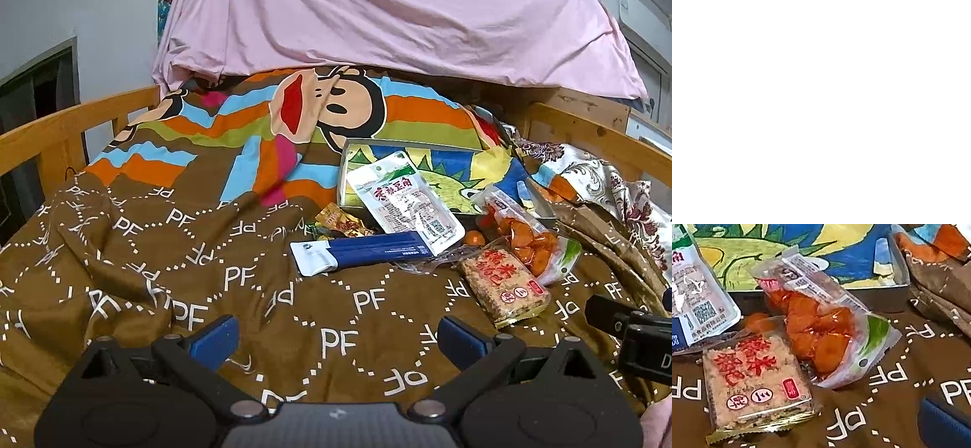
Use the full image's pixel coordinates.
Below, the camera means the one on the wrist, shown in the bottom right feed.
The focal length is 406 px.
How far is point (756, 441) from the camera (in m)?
0.256
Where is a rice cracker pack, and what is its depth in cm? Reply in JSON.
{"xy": [758, 381], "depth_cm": 30.3}
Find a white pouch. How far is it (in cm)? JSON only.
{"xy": [675, 282], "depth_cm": 42.3}
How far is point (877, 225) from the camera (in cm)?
57.2
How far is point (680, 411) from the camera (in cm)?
29.3
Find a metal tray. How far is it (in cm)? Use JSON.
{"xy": [899, 292], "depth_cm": 42.0}
